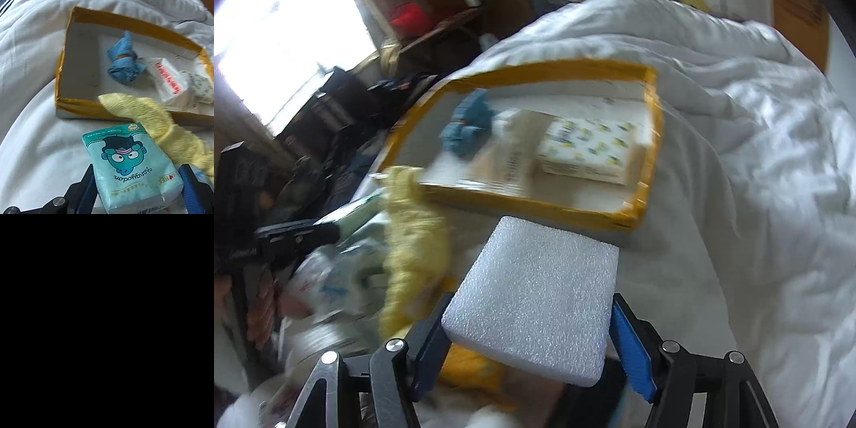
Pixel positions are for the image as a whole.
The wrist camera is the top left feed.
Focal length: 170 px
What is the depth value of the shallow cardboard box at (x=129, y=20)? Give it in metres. 0.286 meters
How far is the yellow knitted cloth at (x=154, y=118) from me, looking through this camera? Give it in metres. 0.169 meters
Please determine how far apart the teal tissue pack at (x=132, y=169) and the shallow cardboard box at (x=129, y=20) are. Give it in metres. 0.270 meters
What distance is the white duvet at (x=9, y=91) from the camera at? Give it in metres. 0.193 meters
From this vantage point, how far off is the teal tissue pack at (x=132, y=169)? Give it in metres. 0.103 meters
